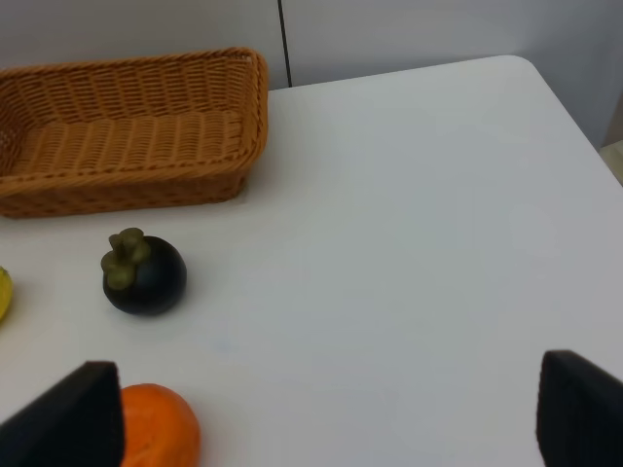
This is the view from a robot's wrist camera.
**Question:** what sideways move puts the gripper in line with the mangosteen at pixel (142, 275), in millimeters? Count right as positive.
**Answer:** -129

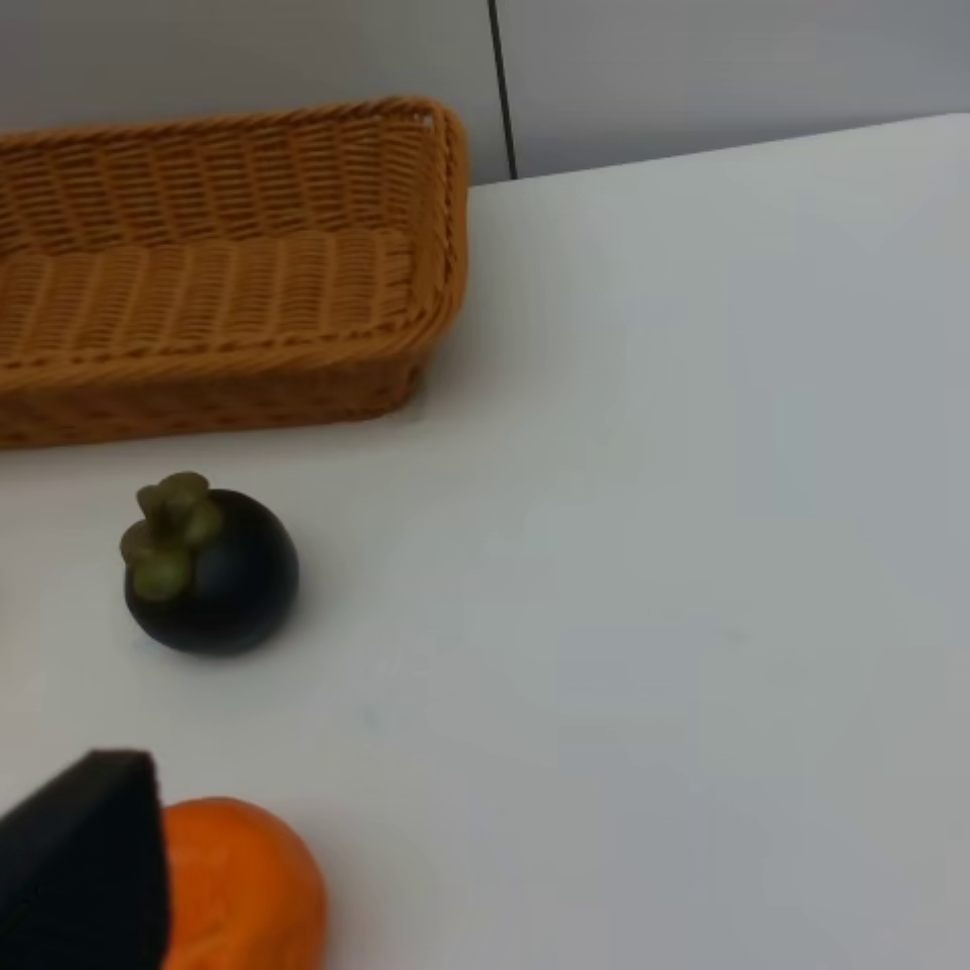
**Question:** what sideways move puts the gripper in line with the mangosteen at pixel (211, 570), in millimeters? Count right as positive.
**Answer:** -127

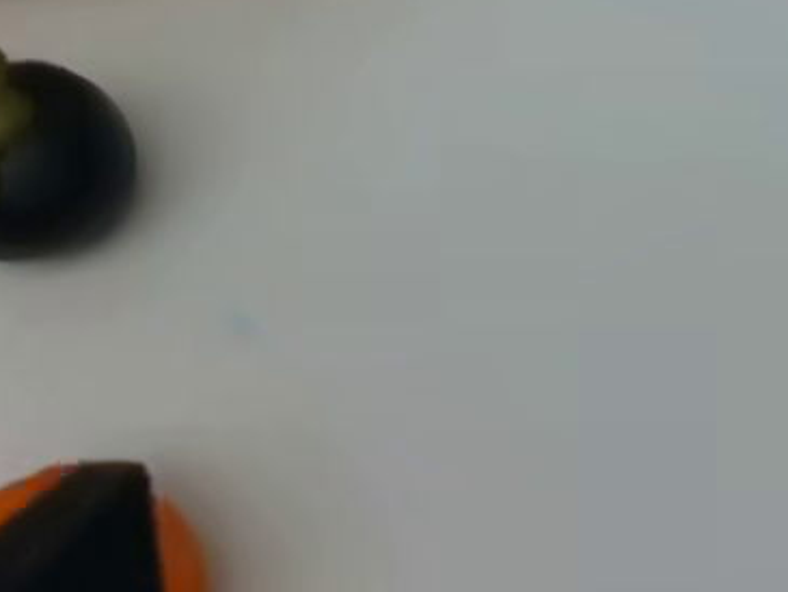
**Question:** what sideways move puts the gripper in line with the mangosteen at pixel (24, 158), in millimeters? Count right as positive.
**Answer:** -163

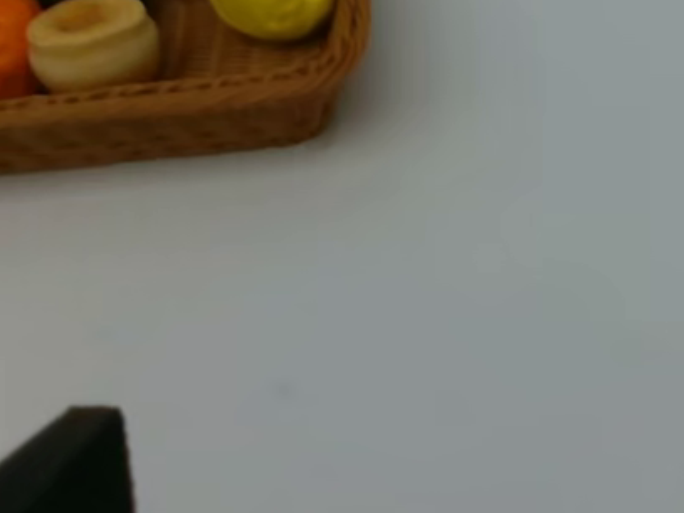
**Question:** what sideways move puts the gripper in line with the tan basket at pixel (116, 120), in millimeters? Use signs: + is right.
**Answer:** -164

